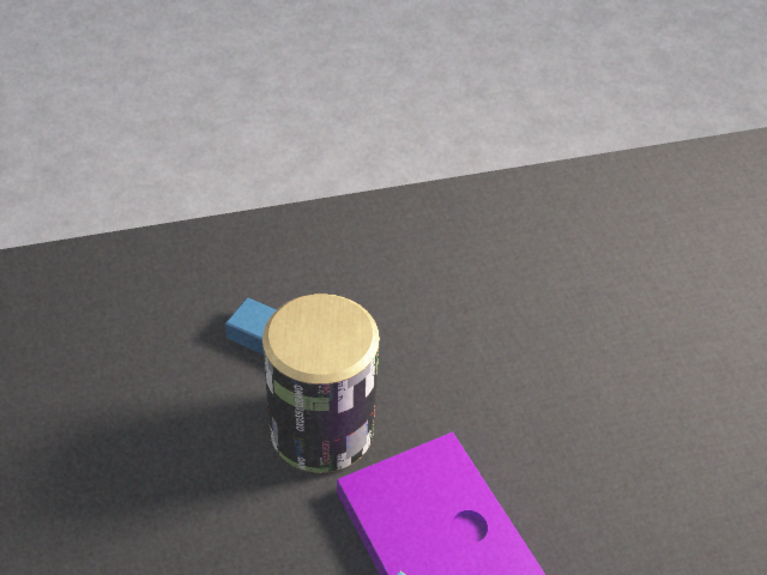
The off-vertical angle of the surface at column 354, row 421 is 0°.
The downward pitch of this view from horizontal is 47°.
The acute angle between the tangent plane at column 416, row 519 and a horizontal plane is 0°.
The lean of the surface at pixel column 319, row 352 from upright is 90°.
